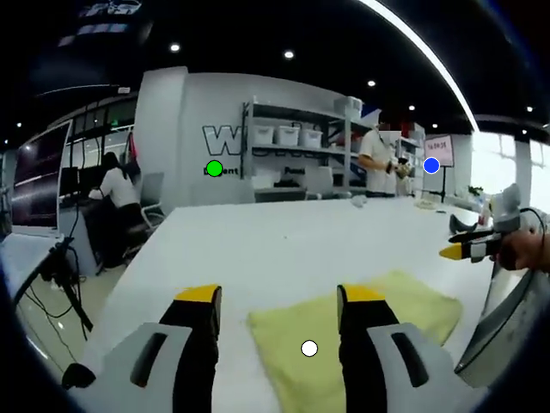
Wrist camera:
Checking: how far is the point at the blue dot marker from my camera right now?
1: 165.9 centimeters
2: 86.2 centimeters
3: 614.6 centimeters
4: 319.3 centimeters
1
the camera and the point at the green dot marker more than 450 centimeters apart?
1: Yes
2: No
2
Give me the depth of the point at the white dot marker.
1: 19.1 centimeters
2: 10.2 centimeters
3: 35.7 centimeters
1
